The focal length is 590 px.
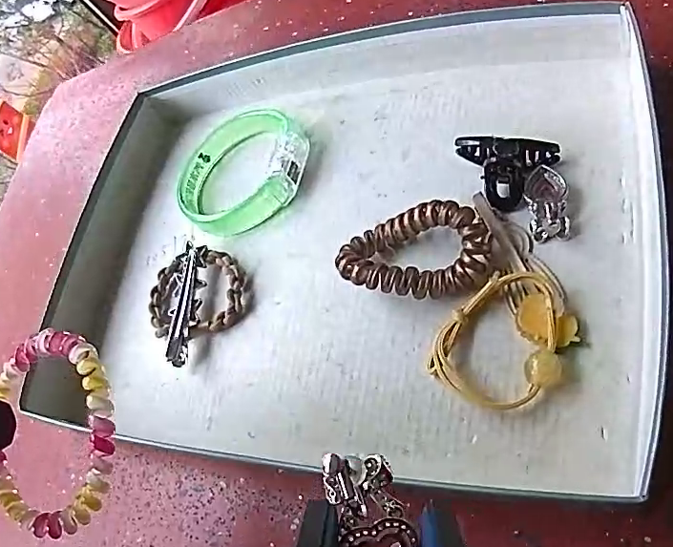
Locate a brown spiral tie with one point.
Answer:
(415,256)

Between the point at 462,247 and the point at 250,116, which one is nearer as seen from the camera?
the point at 462,247

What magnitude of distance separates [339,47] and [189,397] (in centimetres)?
19.2

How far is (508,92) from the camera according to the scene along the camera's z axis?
0.266m

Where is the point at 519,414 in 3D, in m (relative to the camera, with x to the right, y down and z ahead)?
(0.065, 0.049, 0.195)

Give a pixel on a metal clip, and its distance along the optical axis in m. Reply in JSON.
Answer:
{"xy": [180, 307], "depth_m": 0.277}

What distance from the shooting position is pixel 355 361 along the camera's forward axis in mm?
234

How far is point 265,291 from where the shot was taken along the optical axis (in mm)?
271

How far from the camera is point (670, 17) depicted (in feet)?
0.827

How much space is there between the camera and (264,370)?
9.90 inches

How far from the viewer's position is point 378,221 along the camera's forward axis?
26.0 centimetres

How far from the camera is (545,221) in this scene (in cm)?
21.7

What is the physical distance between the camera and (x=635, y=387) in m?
0.181

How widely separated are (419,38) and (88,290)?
22.5 cm

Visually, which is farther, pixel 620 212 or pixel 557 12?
pixel 557 12

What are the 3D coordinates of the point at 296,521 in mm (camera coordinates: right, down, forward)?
(-17, 97, 216)

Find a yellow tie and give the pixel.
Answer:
(501, 342)

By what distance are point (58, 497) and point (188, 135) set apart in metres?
0.232

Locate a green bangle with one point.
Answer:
(243, 184)

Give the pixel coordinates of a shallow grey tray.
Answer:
(649, 256)

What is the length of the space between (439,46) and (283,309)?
15.1 centimetres

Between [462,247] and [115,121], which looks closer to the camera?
[462,247]
